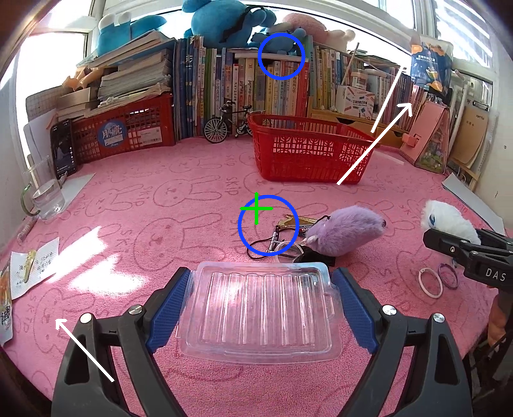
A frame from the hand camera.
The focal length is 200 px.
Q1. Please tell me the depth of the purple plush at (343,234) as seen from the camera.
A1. ~134 mm

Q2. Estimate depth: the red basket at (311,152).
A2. ~266 mm

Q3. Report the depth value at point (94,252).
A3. ~163 mm

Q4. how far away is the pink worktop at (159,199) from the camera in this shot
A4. ~249 mm

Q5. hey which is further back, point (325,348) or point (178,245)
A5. point (178,245)

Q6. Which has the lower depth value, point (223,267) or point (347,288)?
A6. point (347,288)

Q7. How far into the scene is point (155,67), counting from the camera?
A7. ~312 mm

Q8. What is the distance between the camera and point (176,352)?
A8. ~104 mm

